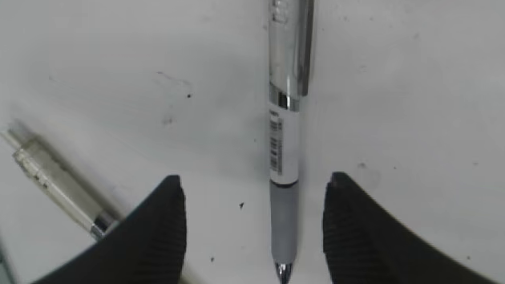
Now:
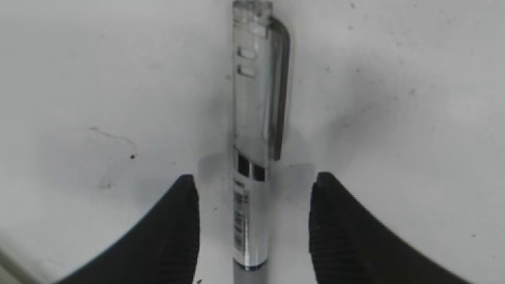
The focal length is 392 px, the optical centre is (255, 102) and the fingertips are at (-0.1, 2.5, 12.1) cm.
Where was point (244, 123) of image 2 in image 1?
[277, 62]
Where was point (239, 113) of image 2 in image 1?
[273, 54]
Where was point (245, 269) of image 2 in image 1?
[280, 187]
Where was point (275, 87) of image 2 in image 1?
[302, 32]
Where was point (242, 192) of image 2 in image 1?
[276, 120]
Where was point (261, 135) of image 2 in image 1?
[292, 71]
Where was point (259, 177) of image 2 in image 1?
[290, 108]
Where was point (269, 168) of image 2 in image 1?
[299, 101]
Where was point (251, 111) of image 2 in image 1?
[283, 52]
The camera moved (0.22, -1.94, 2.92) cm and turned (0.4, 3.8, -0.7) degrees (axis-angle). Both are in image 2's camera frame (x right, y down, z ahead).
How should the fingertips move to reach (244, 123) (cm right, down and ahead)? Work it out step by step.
In image 1: (277, 62)
Lens distortion: small
Without the rotation = (277, 62) rotated by (-0.4, -3.8, 0.7) degrees = (251, 65)
Shift in y = 65 - 123 = -58 px
Pixels from centre = 65 - 102 = -37 px
Depth = (focal length * move down - pixels from centre * move ahead) / shift = (392 * (-1.94) - (-37) * 2.92) / (-58) = (-760.48 - (-108.04)) / (-58) = -652.44 / (-58) = 11.2 cm
Right of the camera = (x - centre x) * depth / focal length = (244 - 255) * 11.2 / 392 = -0.3 cm
Down from the camera = (y - centre y) * depth / focal length = (123 - 102) * 11.2 / 392 = 0.6 cm
From the fingertips = (right, down, depth) - fingertips = (-0.3, 0.6, 11.2) - (-0.1, 2.5, 12.1) = (-0.2, -1.9, -0.9) cm
Between the fingers? no
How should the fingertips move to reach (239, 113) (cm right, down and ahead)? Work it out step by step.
In image 1: (273, 54)
Lens distortion: small
Without the rotation = (273, 54) rotated by (-0.4, -3.8, 0.7) degrees = (248, 57)
Shift in y = 57 - 113 = -56 px
Pixels from centre = 57 - 102 = -45 px
Depth = (focal length * move down - pixels from centre * move ahead) / shift = (392 * (-1.94) - (-45) * 2.92) / (-56) = (-760.48 - (-131.4)) / (-56) = -629.08 / (-56) = 11.2 cm
Right of the camera = (x - centre x) * depth / focal length = (239 - 255) * 11.2 / 392 = -0.5 cm
Down from the camera = (y - centre y) * depth / focal length = (113 - 102) * 11.2 / 392 = 0.3 cm
From the fingertips = (right, down, depth) - fingertips = (-0.5, 0.3, 11.2) - (-0.1, 2.5, 12.1) = (-0.4, -2.2, -0.9) cm
Between the fingers? no
